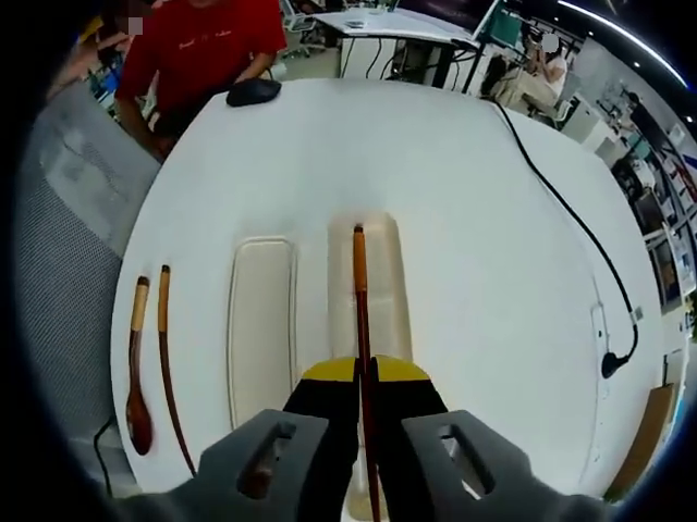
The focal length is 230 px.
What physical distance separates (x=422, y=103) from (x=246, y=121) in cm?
27.3

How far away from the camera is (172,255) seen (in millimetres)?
171

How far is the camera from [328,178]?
0.713 feet

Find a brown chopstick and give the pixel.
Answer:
(359, 294)

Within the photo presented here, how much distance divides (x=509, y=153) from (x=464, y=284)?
249mm

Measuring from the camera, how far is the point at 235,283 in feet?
0.545

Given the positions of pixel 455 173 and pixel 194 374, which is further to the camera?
pixel 455 173

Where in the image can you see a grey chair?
(66, 239)

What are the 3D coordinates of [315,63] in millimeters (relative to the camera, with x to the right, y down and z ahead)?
(-531, -2313, 2012)

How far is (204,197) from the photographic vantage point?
20.1cm

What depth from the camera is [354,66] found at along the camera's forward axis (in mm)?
1489

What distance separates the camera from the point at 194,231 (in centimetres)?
18.3

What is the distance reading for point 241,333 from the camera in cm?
15.0

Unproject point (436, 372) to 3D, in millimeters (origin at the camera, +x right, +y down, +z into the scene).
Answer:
(57, 86, 148)

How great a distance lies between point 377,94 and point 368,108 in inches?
2.33

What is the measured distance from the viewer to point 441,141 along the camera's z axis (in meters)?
0.261

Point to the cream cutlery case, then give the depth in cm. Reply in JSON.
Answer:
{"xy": [389, 284], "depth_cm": 17.0}

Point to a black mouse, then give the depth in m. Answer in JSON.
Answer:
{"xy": [253, 91], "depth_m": 0.267}

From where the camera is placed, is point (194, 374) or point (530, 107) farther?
point (530, 107)

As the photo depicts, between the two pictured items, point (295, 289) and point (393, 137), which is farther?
point (393, 137)

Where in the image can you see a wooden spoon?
(137, 375)

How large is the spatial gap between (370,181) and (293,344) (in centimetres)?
16.4
